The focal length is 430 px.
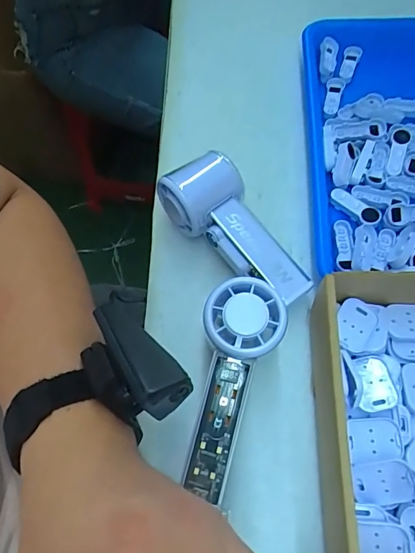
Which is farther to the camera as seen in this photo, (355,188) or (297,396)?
(355,188)

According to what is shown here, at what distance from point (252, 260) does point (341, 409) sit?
0.130 meters

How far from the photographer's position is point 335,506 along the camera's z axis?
0.296 m

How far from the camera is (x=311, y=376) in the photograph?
33.4cm

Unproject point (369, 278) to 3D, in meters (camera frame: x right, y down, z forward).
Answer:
(0.114, 0.001, 0.304)

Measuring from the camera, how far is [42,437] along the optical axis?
0.218 meters

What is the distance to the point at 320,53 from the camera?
0.467 metres

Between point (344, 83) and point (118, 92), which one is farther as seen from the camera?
point (118, 92)

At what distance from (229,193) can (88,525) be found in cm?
26.4

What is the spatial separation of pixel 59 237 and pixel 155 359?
5.67 inches

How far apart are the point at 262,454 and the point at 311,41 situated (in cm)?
42.2

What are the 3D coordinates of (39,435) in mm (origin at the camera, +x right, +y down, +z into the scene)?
(-85, 80, 218)

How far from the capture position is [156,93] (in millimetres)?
746

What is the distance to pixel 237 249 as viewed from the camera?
0.354m

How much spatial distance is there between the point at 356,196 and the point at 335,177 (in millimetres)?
26

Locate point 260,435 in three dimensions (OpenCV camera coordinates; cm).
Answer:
(3.9, 11.7, 31.9)

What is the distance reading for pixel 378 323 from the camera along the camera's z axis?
1.059 ft

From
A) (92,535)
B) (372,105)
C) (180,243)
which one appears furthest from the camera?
(372,105)

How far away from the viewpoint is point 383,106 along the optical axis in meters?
0.433

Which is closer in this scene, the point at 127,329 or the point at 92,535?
the point at 92,535

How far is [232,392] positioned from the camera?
0.976 feet

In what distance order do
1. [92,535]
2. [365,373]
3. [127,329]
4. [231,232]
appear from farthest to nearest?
[231,232], [365,373], [127,329], [92,535]

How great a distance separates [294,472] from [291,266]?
153 mm
